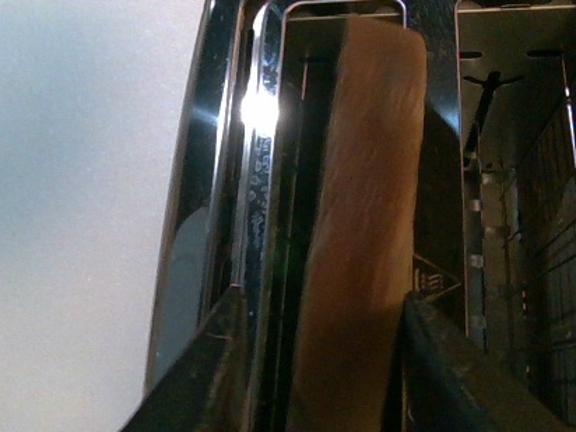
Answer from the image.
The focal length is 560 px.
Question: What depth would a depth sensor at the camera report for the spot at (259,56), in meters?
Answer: Approx. 0.178 metres.

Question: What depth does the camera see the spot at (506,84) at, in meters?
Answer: Approx. 0.211 metres.

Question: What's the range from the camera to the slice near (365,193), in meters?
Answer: Approx. 0.118 metres.

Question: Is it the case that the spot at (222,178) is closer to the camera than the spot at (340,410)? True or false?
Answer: False.

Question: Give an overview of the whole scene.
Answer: A gripper's two dark fingers reach in from the bottom of the view, over a shiny metal toaster. A brown slice of bread sits in one slot, while the slot to its right is empty with wire guides showing inside. A plain pale surface fills the left side.

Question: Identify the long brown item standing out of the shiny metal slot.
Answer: A slice of bread

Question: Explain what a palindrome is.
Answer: A palindrome is a word or phrase that reads the same forwards and backwards, such as "level".

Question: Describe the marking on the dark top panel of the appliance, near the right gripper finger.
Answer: It is a triangular outline with a few short wavy lines inside it.

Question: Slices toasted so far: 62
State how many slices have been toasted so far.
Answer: 62 slices

